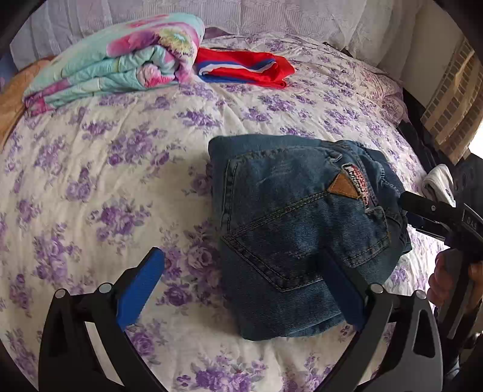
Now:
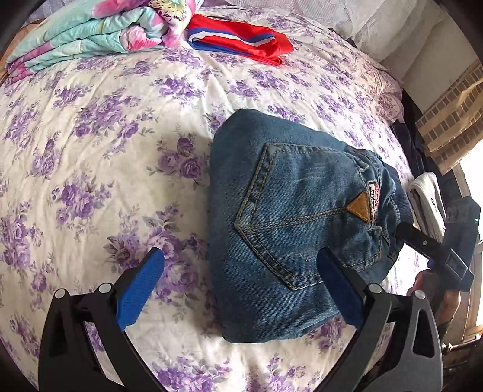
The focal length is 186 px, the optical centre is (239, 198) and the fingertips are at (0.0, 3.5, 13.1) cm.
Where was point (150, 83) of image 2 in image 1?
[173, 116]
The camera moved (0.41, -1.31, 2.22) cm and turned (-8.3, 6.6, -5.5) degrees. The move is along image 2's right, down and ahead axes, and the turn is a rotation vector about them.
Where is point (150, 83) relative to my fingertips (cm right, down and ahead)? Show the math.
Match in image 1: (173, 116)
Lens distortion: too large to triangulate
Estimated depth ≈ 17.0 cm
Right of the camera ≈ -10.5 cm
Down from the camera ≈ -13.5 cm
Offset = (right, down, depth) - fingertips = (-10.5, -13.5, 17.0) - (0.0, 3.5, 13.1) = (-10.5, -17.0, 3.9) cm
Would the fingertips close on that exact spot? no
